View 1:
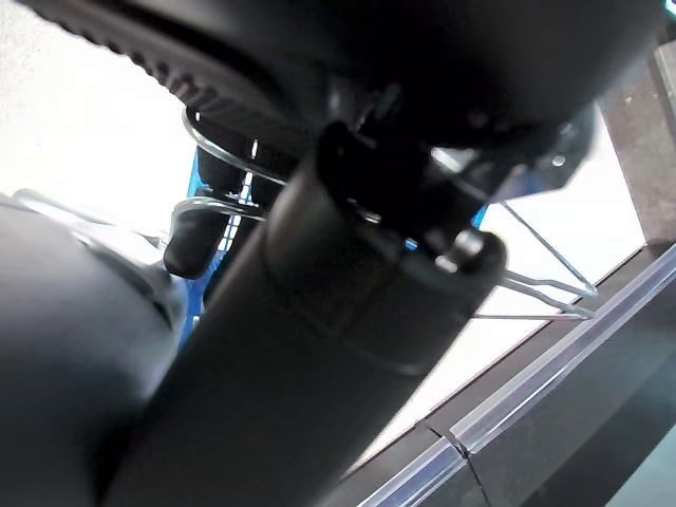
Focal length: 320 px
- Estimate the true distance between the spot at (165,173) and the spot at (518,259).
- About 68.9 cm.
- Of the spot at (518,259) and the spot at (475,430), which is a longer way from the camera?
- The spot at (518,259) is further.
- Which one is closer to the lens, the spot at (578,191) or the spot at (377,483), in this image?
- The spot at (377,483).
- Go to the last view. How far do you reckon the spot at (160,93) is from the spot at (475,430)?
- They're about 75.2 cm apart.
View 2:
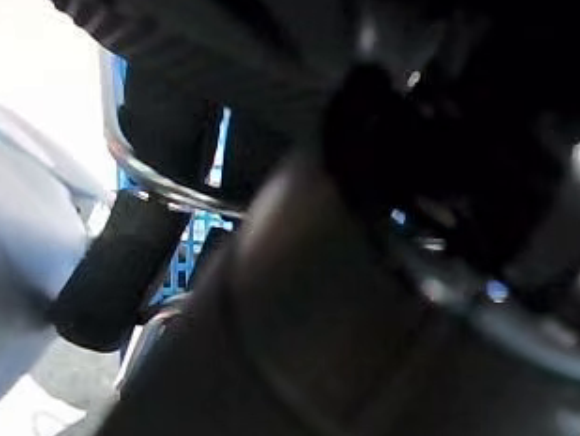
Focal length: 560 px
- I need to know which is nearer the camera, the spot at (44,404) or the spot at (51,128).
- It looks like the spot at (44,404) is nearer.
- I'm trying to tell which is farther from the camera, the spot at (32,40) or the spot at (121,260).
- That would be the spot at (32,40).
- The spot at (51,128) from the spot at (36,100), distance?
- I'd say 2.7 cm.
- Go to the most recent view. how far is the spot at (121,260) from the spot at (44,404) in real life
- About 42.9 cm apart.
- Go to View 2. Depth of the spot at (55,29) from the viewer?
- 61.9 cm from the camera.
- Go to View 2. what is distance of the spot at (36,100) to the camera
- About 60.2 cm from the camera.
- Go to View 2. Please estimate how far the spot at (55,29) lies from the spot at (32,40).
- Around 2.3 cm.
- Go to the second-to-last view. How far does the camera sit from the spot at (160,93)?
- The spot at (160,93) sits about 51.3 cm away.
